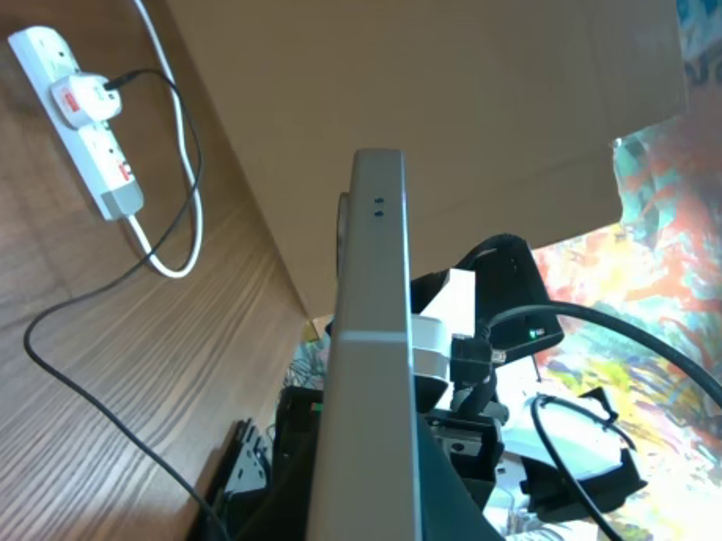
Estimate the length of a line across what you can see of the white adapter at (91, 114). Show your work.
Real size ≈ 6.8 cm
Endpoints: (59, 132), (118, 100)
Size in the image = √((118 − 59)² + (132 − 100)²) = 67 px
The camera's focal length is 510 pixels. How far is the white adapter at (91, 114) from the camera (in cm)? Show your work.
Distance = focal length × real size / size in the image = 510 × 6.8 / 67 = 51.8 cm
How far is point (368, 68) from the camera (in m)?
0.887
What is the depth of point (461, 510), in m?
0.061
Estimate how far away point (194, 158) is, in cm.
79.4
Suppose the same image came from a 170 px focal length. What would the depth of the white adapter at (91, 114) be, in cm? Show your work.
Distance = focal length × real size / size in the image = 170 × 6.8 / 67 = 17.3 cm
